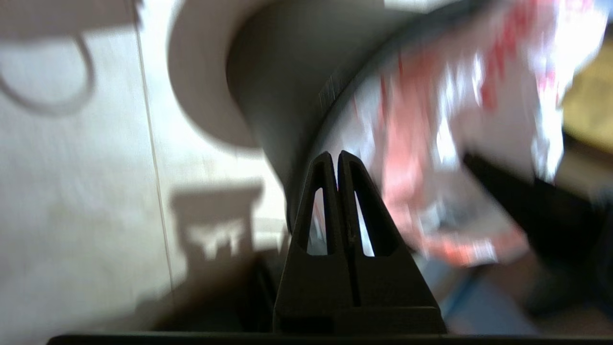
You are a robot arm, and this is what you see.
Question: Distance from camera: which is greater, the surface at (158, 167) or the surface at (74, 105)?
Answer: the surface at (158, 167)

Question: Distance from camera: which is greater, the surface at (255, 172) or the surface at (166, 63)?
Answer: the surface at (255, 172)

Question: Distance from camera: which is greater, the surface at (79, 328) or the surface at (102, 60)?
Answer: the surface at (79, 328)

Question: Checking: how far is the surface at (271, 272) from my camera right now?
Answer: 57.2 cm

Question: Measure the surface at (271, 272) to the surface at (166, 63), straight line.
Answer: 38.7 cm

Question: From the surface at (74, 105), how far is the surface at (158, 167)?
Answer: 12.1 cm

